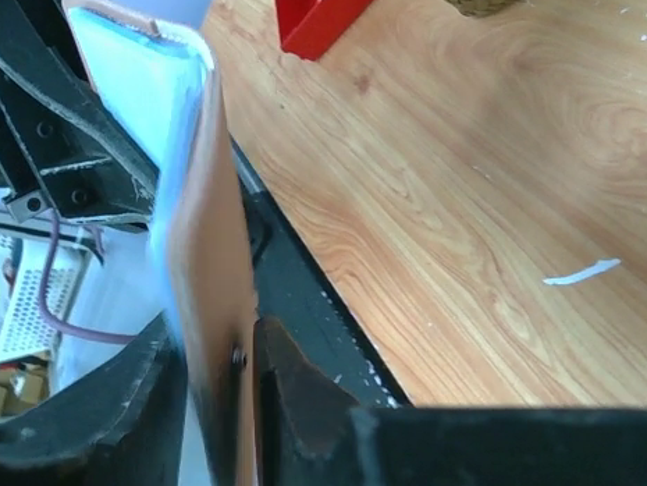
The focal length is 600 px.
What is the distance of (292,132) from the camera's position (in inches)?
18.89

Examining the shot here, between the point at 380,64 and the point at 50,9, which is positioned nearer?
the point at 50,9

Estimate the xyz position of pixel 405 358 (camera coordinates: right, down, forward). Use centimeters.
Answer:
(4.4, 6.4, 34.1)

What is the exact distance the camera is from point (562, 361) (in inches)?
10.61

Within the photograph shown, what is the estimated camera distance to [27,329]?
931 mm

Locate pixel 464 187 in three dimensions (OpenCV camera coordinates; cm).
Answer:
(7.3, -3.0, 33.1)

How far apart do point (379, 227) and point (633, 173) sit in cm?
15.0

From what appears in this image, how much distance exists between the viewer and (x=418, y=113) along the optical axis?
371 millimetres

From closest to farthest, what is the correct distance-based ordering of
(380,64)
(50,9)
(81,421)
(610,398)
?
1. (81,421)
2. (50,9)
3. (610,398)
4. (380,64)

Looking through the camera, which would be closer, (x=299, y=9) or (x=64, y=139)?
(x=64, y=139)

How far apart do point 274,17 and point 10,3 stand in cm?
36.8

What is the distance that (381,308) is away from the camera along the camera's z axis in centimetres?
36.3

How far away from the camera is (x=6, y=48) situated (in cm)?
20.0

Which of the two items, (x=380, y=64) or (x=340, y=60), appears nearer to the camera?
(x=380, y=64)

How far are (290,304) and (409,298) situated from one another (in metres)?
0.12

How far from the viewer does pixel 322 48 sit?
0.46m

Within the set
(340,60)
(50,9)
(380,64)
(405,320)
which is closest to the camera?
(50,9)

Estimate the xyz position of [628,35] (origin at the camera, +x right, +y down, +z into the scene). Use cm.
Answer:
(12.9, -8.9, 27.5)

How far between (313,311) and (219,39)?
0.36 meters

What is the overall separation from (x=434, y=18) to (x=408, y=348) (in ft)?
0.65

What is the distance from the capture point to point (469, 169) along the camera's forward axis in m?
0.33

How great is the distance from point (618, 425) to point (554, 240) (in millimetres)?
263

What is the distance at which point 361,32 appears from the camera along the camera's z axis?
0.43 metres
